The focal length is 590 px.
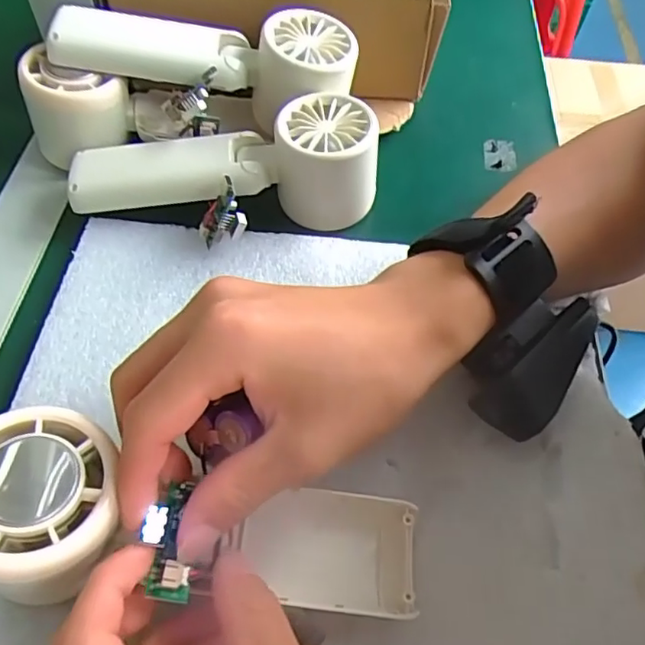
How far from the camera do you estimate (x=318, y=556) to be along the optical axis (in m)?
0.23

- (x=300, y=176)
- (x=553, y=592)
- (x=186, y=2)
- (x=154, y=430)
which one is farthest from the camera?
(x=186, y=2)

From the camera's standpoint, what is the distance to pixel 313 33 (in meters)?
0.33

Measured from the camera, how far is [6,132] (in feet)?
1.25

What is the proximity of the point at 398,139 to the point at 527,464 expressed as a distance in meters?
0.22

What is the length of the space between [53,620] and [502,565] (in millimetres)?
172

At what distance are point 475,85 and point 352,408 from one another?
316 mm

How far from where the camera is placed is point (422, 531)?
24.4 centimetres

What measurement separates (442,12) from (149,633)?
35.3cm

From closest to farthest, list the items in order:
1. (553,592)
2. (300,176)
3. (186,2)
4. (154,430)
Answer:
(154,430)
(553,592)
(300,176)
(186,2)

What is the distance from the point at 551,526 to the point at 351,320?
12.6cm

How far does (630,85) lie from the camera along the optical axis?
1209mm

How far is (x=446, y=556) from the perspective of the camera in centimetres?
23.8

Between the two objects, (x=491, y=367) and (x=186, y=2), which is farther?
(x=186, y=2)

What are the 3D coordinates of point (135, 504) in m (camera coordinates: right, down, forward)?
(-0.061, 0.059, 0.192)

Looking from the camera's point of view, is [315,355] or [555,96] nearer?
[315,355]

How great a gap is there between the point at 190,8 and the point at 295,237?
0.523ft

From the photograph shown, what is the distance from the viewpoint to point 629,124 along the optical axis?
0.32 metres

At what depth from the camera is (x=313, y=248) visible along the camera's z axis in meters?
0.32

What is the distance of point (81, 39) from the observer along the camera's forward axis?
0.32 meters

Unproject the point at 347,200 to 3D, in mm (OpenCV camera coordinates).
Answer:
(14, -67, 327)

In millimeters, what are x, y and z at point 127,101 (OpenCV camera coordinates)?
(-111, -126, 338)

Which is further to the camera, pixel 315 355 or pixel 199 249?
pixel 199 249
